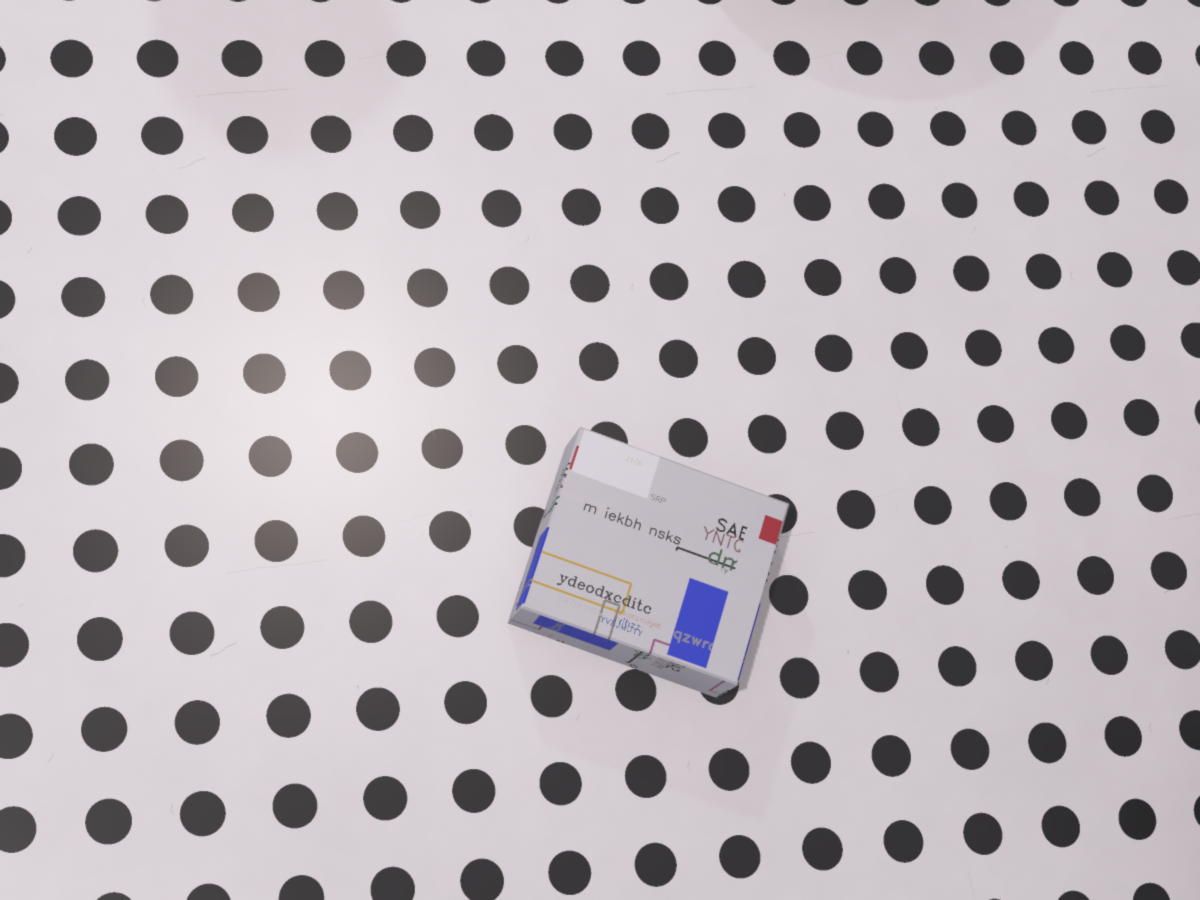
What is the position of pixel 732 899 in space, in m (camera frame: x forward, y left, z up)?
(0.777, -0.048, -0.163)

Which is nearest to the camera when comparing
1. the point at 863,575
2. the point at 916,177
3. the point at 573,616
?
the point at 573,616

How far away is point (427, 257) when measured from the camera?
0.819 m

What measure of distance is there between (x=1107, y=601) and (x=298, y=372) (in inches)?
12.86

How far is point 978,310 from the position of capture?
0.866 meters

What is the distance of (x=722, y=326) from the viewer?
839 mm

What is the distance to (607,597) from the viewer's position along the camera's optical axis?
768 millimetres

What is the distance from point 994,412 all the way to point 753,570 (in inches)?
5.40

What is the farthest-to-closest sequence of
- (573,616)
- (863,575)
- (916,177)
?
1. (916,177)
2. (863,575)
3. (573,616)

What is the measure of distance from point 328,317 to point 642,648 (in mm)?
172

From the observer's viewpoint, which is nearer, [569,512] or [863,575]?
[569,512]

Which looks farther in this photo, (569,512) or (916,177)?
(916,177)

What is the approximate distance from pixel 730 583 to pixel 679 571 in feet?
0.064

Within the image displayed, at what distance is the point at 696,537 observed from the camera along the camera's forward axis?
0.781 m

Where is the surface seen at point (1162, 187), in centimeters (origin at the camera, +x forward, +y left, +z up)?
(90.1, -23.6, 11.0)

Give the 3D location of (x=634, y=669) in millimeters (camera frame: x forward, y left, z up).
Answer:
(793, -13, -81)

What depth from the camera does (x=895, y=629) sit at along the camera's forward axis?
82.0 centimetres

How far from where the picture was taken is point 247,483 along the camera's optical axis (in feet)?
2.558

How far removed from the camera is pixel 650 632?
76.8 centimetres

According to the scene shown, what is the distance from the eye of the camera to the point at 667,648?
0.767 metres

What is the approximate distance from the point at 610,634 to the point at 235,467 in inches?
5.89

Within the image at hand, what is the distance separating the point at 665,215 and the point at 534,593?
0.569 feet
